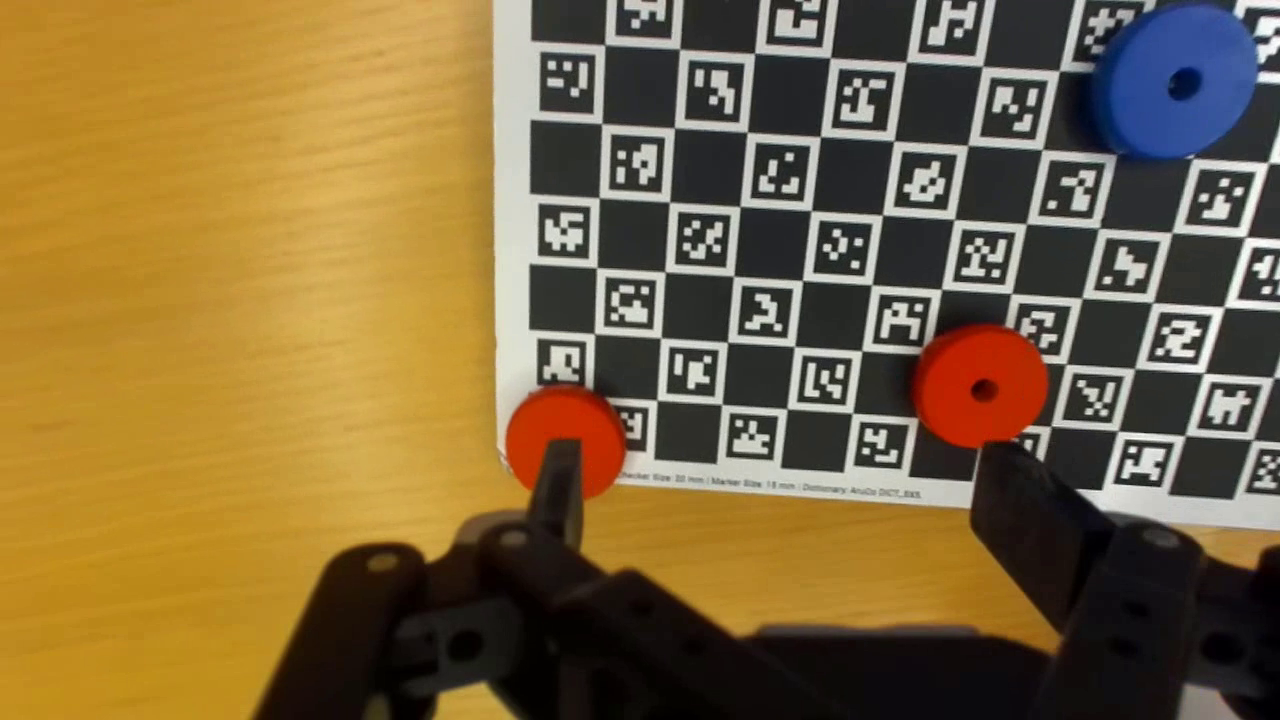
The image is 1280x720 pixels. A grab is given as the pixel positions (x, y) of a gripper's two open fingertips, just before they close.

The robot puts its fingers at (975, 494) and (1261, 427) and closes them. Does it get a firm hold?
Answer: No

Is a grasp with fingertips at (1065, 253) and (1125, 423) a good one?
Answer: No

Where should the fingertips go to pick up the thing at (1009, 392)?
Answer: [[895, 446], [1045, 302]]

